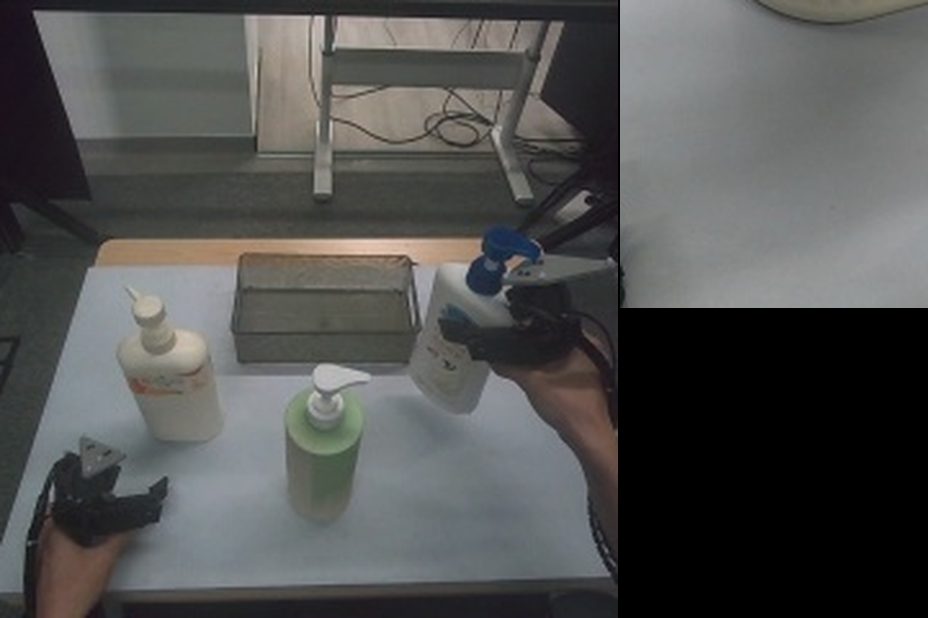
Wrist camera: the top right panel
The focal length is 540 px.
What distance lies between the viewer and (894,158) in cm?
11.3

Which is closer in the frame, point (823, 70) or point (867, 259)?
point (867, 259)

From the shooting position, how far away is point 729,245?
104 millimetres

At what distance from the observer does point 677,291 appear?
10.0 cm

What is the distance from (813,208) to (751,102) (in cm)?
2.9

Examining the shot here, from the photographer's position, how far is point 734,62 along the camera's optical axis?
12.7 centimetres

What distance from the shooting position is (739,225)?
107mm

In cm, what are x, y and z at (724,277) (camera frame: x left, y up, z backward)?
(0.9, -2.4, -10.1)

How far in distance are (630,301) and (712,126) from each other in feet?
0.13

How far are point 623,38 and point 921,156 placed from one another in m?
0.07

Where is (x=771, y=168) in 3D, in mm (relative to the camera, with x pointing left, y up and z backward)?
(0, -3, -113)

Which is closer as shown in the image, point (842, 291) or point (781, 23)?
point (842, 291)

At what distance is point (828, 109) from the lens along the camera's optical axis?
12.0cm

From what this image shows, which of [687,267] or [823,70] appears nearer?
[687,267]

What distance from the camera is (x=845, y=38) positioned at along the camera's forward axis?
5.11 inches

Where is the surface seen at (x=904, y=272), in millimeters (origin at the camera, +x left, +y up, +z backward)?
(-25, -23, -101)

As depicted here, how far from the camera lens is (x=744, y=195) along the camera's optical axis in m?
0.11

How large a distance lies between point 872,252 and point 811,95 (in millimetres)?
39

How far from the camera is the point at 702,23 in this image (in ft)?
0.44

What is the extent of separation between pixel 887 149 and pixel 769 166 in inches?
1.01
